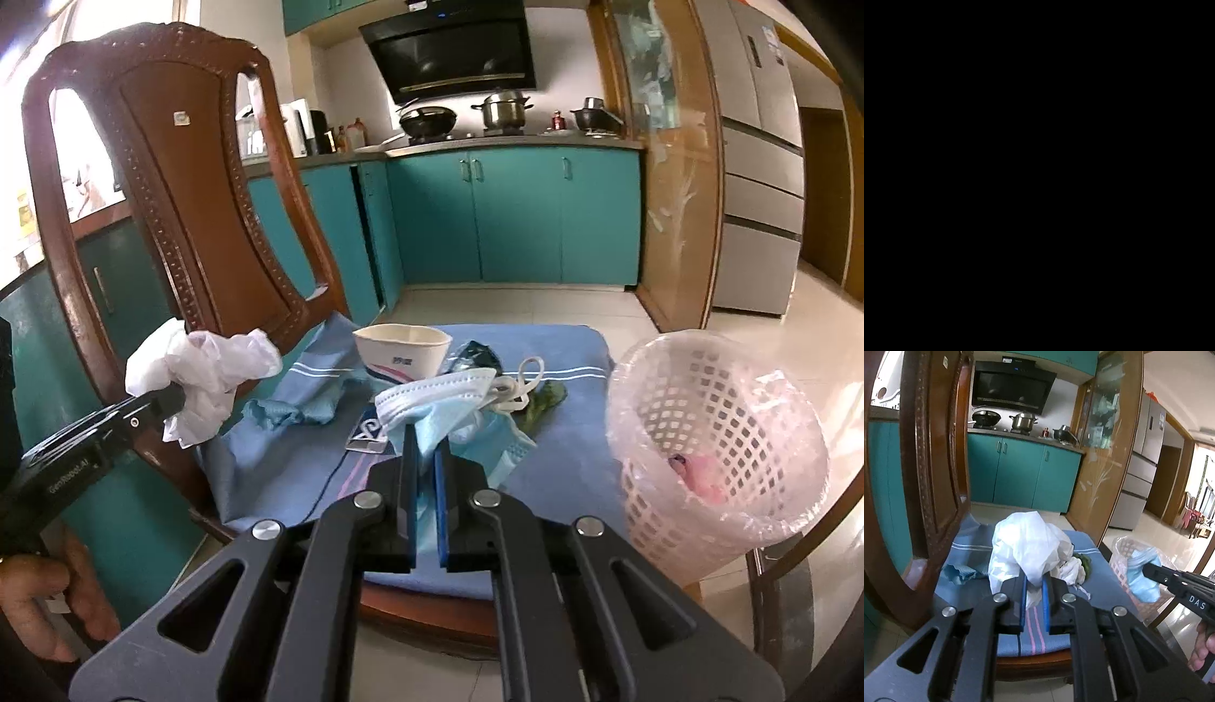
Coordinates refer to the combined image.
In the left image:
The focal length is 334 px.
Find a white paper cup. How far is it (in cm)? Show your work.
Pixel: (402, 351)
Opposite edges: (357, 350), (446, 356)
Size in the image = √((446 − 357)² + (356 − 350)²) = 89 px
True size ≈ 8.5 cm
Depth = focal length × true size ÷ size in the image = 334 × 8.5 ÷ 89 = 31.9 cm
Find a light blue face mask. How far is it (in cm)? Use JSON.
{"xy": [448, 406], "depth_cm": 11.8}
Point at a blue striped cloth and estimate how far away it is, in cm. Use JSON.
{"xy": [568, 367], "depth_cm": 37.6}
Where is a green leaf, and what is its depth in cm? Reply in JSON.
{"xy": [546, 403], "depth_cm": 32.8}
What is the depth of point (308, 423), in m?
0.38
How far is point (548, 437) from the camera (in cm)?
29.5
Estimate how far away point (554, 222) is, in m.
1.46
